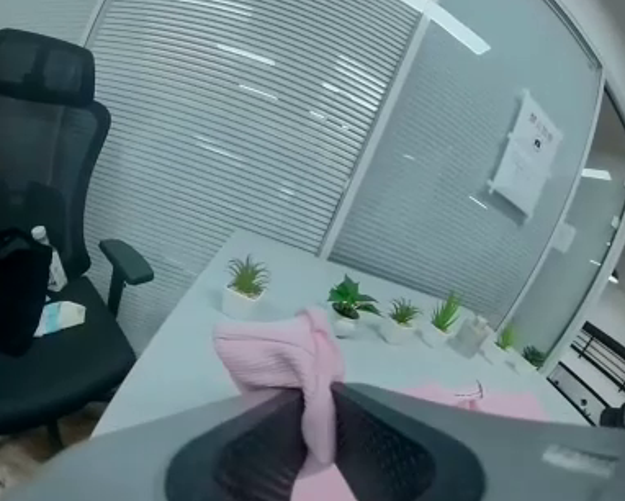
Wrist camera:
depth to the point at 532,334 - 1426 millimetres
camera-to-point at 182,123 distance - 697 millimetres
point-to-point distance the point at 116,202–the point at 257,329 - 943 millimetres
